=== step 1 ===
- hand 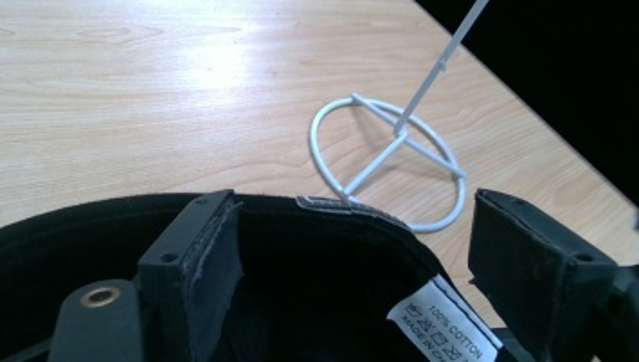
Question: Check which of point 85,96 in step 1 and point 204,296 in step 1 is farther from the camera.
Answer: I'd go with point 85,96 in step 1.

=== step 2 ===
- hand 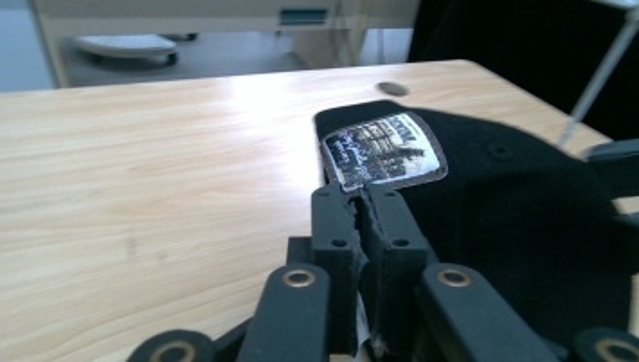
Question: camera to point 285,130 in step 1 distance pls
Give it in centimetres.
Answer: It's roughly 29.3 cm from the lens.

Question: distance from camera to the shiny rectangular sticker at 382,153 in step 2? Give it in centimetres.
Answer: Approximately 14.0 cm.

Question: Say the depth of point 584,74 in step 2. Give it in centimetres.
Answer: Somewhere near 101.8 cm.

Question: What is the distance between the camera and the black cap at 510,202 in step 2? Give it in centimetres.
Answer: It's roughly 14.4 cm from the lens.

